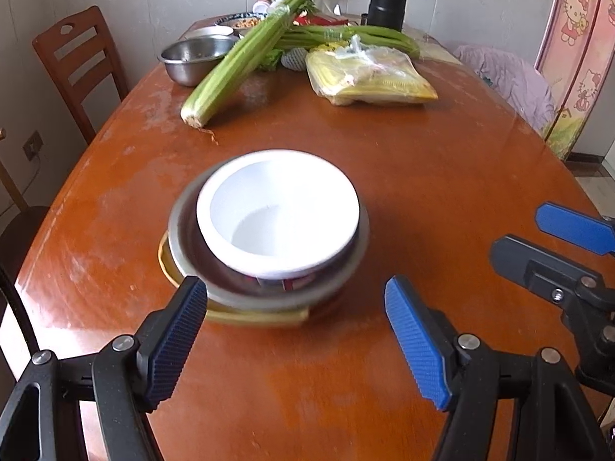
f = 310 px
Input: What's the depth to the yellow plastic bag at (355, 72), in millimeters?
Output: Approximately 434 millimeters.
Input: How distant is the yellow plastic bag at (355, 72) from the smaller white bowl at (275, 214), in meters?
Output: Around 0.293 meters.
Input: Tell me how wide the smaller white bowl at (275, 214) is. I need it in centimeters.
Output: Around 10.7 centimeters, I'd say.
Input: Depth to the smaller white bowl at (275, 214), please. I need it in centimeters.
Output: The depth is 25.5 centimeters.
